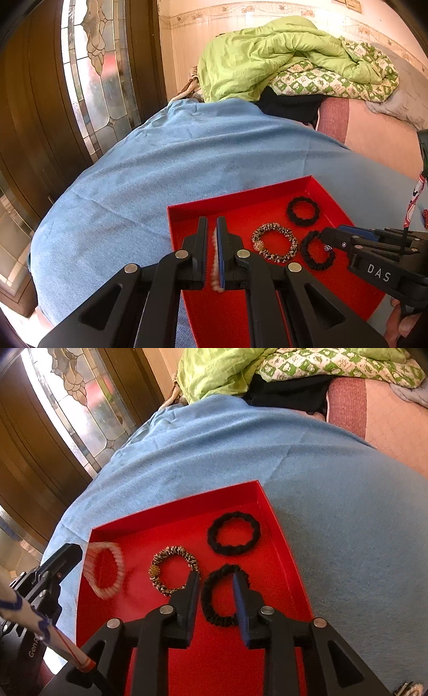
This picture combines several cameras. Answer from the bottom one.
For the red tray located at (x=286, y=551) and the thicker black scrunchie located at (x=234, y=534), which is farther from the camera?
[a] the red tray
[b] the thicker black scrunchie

[b] the thicker black scrunchie

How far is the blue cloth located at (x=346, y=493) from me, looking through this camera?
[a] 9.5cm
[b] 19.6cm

[b] 19.6cm

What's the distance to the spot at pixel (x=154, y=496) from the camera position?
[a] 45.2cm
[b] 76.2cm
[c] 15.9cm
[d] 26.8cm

[d] 26.8cm

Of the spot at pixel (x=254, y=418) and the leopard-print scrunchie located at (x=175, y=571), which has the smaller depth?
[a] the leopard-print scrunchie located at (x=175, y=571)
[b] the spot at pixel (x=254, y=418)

[a] the leopard-print scrunchie located at (x=175, y=571)

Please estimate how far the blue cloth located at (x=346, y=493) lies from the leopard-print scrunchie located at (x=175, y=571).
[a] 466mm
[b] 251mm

[b] 251mm

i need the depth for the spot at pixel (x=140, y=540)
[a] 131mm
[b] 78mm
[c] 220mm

[c] 220mm

